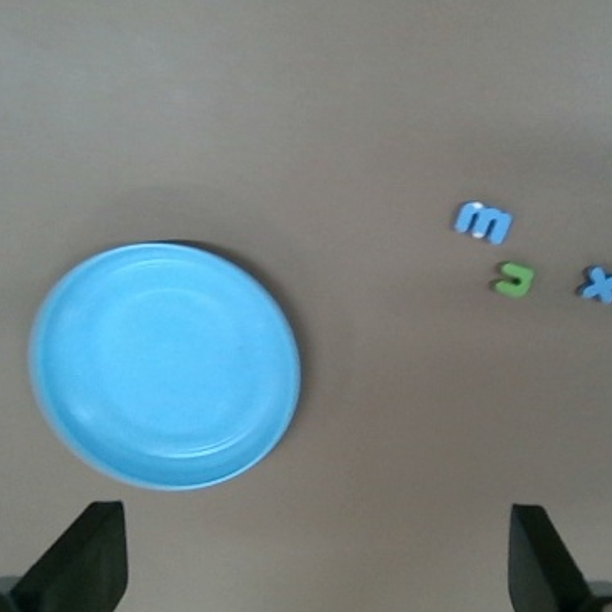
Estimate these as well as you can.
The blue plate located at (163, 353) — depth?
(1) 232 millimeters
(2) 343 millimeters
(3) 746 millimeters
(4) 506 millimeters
4
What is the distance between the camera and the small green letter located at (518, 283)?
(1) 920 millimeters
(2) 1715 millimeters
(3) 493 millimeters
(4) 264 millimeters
3
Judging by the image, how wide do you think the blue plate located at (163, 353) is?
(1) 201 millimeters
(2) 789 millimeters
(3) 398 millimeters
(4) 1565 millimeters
1
